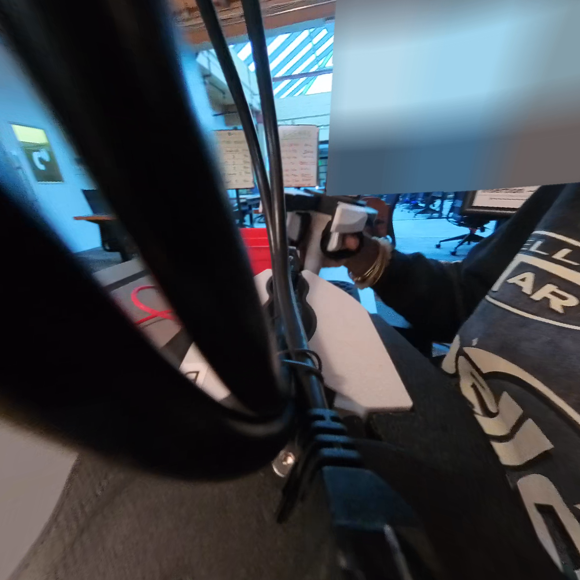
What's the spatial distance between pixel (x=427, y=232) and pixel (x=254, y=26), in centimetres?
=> 471.9 cm
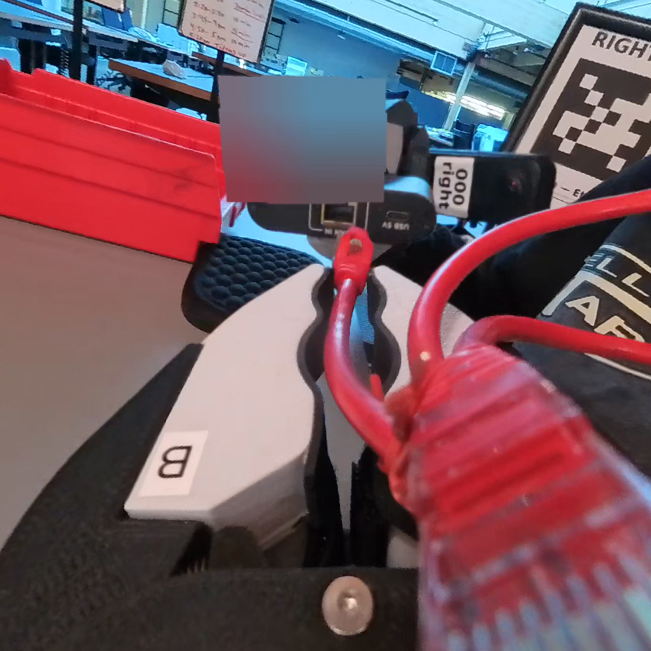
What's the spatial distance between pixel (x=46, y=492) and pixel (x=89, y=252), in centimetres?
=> 35.6 cm
